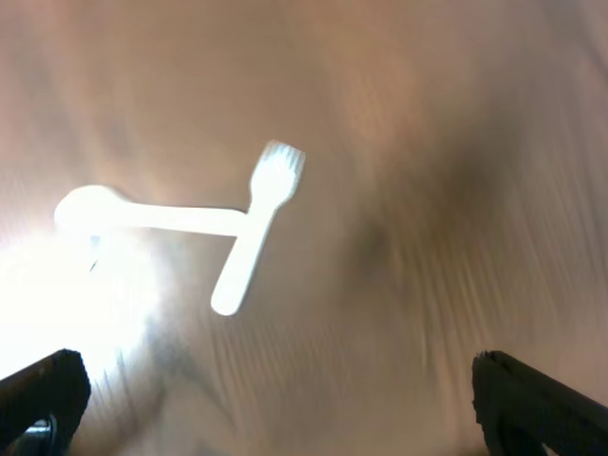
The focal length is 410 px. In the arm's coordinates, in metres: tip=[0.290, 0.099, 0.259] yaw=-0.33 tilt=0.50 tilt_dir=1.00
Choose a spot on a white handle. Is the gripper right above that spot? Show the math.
White handle: pixel (240, 266)
Where the gripper would land: (234, 276)
Error right in the picture ≈ 0.005 m
Error up in the picture ≈ 0.008 m
Picture right, in the arm's axes = (cos(yaw), sin(yaw)) = (cos(-0.33), sin(-0.33)) = (0.946, -0.324)
Picture up, in the arm's axes = (-sin(yaw), cos(yaw)) = (0.324, 0.946)
Move = error right × picture right + error up × picture up = 0.005 × (0.946, -0.324) + 0.008 × (0.324, 0.946) = (0.007, 0.006) m
Target = tip + move = (0.290, 0.099) + (0.007, 0.006) = (0.297, 0.105) m
Distance to move = √(0.007² + 0.006²) = 0.009 m
Lined up (within 0.02 m)? 0.009 < 0.02, so yes
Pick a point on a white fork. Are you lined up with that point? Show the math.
White fork: pixel (276, 175)
Where the gripper would land: (234, 276)
Error right in the picture ≈ 0.037 m
Error up in the picture ≈ 0.090 m
Picture right, in the arm's axes = (cos(yaw), sin(yaw)) = (cos(-0.33), sin(-0.33)) = (0.946, -0.324)
Picture up, in the arm's axes = (-sin(yaw), cos(yaw)) = (0.324, 0.946)
Move = error right × picture right + error up × picture up = 0.037 × (0.946, -0.324) + 0.090 × (0.324, 0.946) = (0.064, 0.073) m
Target = tip + move = (0.290, 0.099) + (0.064, 0.073) = (0.354, 0.172) m
Distance to move = √(0.064² + 0.073²) = 0.097 m
Lined up (within 0.02 m)? 0.097 ≥ 0.02, so no
